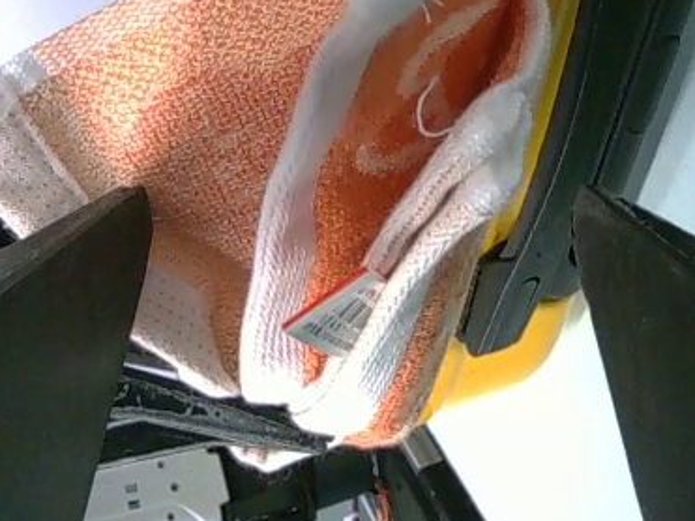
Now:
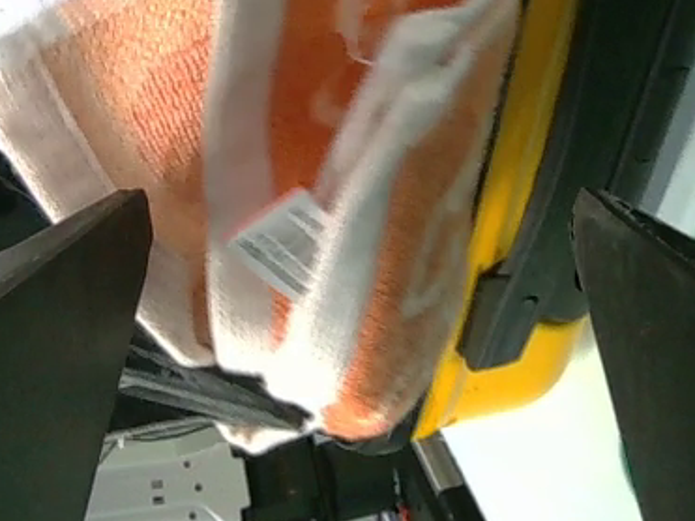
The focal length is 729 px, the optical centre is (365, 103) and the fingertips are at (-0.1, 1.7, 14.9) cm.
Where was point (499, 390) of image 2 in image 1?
[495, 370]
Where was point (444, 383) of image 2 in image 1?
[445, 369]
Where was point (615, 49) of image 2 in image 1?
[619, 20]
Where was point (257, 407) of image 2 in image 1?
[283, 437]
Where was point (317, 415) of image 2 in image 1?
[339, 438]
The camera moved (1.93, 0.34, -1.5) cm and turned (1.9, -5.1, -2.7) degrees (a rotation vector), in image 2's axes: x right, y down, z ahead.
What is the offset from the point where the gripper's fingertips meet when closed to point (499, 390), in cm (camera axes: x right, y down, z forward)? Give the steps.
In image 1: (495, 370)
Lens distortion: small
Without the rotation = (495, 370) rotated by (-1.9, 5.1, 2.7) degrees = (552, 411)
Shift in x = 552 − 499 = 53 px
Pixels from centre = 552 − 365 = 187 px
Depth = (focal length × move right − pixels from centre × move ahead) ÷ shift = (729 × 1.93 − 187 × (-1.5)) ÷ 53 = (1406.97 − (-280.5)) ÷ 53 = 1687.47 ÷ 53 = 31.8 cm
Right of the camera ≈ 5.9 cm
Down from the camera ≈ 12.8 cm
Offset = (right, down, depth) − fingertips = (5.9, 12.8, 31.8) − (-0.1, 1.7, 14.9) = (6.0, 11.1, 16.9) cm
Between the fingers? no
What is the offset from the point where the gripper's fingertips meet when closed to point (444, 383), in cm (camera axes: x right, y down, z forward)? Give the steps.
In image 1: (445, 369)
Lens distortion: small
Without the rotation = (445, 369) rotated by (-1.9, 5.1, 2.7) degrees = (499, 406)
Shift in x = 499 − 444 = 55 px
Pixels from centre = 499 − 365 = 134 px
Depth = (focal length × move right − pixels from centre × move ahead) ÷ shift = (729 × 1.93 − 134 × (-1.5)) ÷ 55 = (1406.97 − (-201)) ÷ 55 = 1607.97 ÷ 55 = 29.2 cm
Right of the camera = (x − centre x) × depth ÷ focal length = (444 − 365) × 29.2 ÷ 729 = 3.2 cm
Down from the camera = (y − centre y) × depth ÷ focal length = (383 − 103) × 29.2 ÷ 729 = 11.2 cm
Offset = (right, down, depth) − fingertips = (3.2, 11.2, 29.2) − (-0.1, 1.7, 14.9) = (3.3, 9.5, 14.3) cm
Between the fingers? no
